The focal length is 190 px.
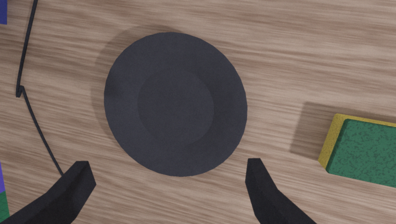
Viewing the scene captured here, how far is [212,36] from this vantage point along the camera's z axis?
211 mm

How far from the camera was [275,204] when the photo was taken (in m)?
0.095

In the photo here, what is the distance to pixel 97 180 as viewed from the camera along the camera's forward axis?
0.295 m

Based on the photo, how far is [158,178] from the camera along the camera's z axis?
0.274 m

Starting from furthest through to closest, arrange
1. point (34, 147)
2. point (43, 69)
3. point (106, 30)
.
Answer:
point (34, 147) → point (43, 69) → point (106, 30)

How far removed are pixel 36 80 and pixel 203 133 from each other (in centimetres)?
24.8

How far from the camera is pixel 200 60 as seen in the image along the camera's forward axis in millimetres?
209

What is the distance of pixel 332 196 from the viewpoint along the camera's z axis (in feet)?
0.769

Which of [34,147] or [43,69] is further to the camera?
[34,147]

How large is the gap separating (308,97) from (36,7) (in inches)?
13.64

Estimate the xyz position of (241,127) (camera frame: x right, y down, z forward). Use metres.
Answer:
(0.049, 0.018, 0.215)

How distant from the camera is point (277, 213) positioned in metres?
0.093

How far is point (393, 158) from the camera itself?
0.610 feet

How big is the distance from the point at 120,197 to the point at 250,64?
0.894ft

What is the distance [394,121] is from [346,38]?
104mm

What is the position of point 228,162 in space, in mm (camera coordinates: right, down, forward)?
(40, 66, 248)

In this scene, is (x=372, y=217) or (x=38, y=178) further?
(x=38, y=178)
